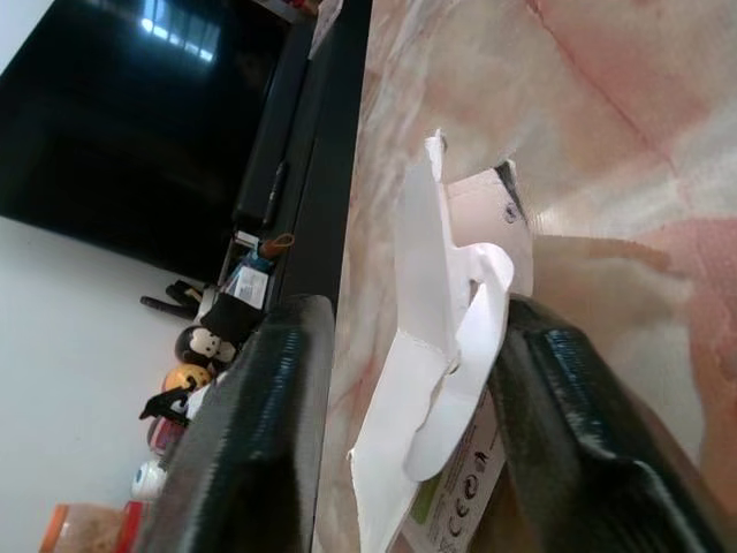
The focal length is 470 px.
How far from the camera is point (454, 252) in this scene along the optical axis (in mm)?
104

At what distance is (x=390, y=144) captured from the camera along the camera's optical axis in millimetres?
302

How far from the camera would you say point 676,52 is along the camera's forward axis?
0.431 ft

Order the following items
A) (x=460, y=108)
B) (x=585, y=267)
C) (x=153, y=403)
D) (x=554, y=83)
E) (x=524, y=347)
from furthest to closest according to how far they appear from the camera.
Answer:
(x=153, y=403) → (x=460, y=108) → (x=554, y=83) → (x=585, y=267) → (x=524, y=347)

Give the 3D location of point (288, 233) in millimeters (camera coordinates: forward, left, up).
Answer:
(978, 171, 89)

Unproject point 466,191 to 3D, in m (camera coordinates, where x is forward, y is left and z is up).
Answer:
(0.125, -0.026, 0.023)

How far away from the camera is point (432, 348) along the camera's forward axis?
0.421ft

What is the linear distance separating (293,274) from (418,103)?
0.70 meters

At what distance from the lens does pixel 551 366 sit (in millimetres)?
68

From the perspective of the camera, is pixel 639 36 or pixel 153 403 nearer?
pixel 639 36

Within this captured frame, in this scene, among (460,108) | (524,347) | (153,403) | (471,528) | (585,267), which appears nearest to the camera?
(524,347)

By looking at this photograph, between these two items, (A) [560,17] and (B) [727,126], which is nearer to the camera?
(B) [727,126]

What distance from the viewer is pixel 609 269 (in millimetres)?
127

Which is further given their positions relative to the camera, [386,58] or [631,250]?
[386,58]

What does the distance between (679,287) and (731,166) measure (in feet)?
0.10

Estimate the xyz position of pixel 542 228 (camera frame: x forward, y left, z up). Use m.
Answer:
(0.156, -0.058, 0.016)

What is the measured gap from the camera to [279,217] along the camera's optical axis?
1.05m

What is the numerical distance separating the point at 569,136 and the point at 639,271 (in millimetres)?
61

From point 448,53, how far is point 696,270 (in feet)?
0.69

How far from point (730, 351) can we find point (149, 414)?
90.0 centimetres

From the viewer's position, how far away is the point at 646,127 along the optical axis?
13.2cm

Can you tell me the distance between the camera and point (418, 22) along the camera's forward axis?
33.2cm

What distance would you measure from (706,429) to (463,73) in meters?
0.20
